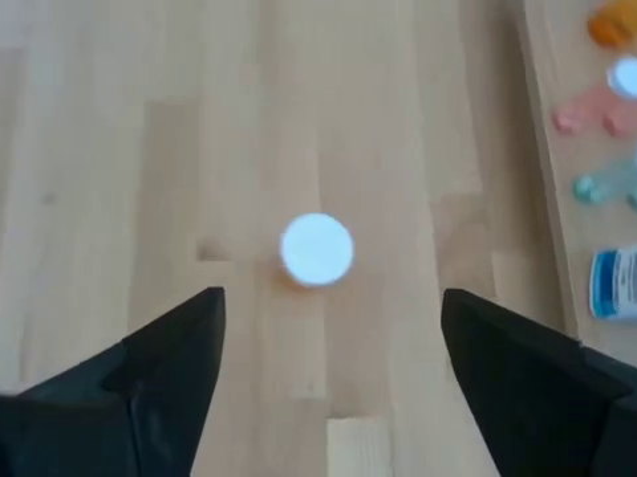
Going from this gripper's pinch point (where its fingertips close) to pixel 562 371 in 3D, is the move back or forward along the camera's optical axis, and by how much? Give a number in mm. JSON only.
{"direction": "back", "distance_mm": 41}

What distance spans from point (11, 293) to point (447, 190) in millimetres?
343

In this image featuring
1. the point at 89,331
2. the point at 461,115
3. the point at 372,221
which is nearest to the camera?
the point at 89,331

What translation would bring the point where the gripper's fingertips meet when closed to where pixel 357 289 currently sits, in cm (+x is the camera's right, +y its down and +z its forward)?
(2.6, 2.1, 22.7)

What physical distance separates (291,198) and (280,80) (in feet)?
0.34

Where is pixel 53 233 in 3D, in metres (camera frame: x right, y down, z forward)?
(-0.194, -0.003, 0.304)

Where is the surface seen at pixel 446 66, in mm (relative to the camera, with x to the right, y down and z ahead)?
(115, -155, 399)

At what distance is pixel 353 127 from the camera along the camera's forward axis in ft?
1.21

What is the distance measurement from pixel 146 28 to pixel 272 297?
249 mm

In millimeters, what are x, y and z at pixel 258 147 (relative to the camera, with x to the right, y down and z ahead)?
(-49, -73, 348)

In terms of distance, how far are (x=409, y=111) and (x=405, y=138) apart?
0.03m

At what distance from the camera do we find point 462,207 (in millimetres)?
369

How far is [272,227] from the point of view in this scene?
13.20 inches

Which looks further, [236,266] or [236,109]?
[236,109]

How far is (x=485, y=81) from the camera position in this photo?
40.2cm

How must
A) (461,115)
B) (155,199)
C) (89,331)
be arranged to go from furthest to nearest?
(461,115), (155,199), (89,331)

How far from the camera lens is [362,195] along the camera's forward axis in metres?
0.35

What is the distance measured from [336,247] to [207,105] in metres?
0.17

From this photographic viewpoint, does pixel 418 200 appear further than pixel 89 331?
Yes

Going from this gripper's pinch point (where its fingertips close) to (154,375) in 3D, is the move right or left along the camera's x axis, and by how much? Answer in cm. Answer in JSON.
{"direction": "left", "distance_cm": 2.8}

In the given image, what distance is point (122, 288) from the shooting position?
30.5cm

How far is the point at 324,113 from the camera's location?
0.37 metres

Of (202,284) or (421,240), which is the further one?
(421,240)

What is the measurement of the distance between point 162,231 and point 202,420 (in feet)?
0.82

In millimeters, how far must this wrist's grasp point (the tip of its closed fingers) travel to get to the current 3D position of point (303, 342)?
219

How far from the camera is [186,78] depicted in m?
0.35

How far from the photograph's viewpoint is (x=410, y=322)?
33.8 cm
